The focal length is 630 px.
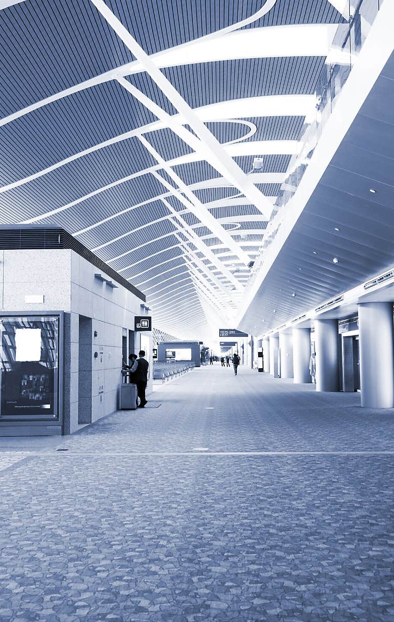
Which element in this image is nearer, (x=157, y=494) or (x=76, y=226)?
(x=157, y=494)

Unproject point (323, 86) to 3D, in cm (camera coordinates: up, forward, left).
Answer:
(401, 1116, -226)

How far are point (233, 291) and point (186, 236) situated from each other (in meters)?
25.3

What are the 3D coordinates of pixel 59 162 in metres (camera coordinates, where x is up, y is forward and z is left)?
(6.82, 28.88, 6.30)

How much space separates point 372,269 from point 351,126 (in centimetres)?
859

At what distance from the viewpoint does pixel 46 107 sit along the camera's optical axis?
23.1 m

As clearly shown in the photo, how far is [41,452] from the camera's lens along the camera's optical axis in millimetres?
9789

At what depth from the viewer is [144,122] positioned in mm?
26397

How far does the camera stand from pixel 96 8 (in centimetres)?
1730

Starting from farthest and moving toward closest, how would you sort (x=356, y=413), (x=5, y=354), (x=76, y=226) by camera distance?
(x=76, y=226) → (x=356, y=413) → (x=5, y=354)

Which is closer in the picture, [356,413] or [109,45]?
[356,413]

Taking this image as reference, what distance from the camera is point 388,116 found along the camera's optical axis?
7.90m

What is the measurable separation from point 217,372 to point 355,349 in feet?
94.6

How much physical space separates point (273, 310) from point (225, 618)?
3205 cm

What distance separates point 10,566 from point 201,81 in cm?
1991

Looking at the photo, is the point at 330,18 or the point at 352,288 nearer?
the point at 330,18

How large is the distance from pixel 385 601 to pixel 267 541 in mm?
1416

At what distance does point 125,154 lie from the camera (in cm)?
3017

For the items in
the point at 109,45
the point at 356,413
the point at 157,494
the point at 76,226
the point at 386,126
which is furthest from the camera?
the point at 76,226

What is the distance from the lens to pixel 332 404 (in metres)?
19.1

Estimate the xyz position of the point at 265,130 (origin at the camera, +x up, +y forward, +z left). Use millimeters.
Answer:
(7851, 27210, -2962)

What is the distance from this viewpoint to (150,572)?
4.17 metres

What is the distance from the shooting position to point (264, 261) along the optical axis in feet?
79.9
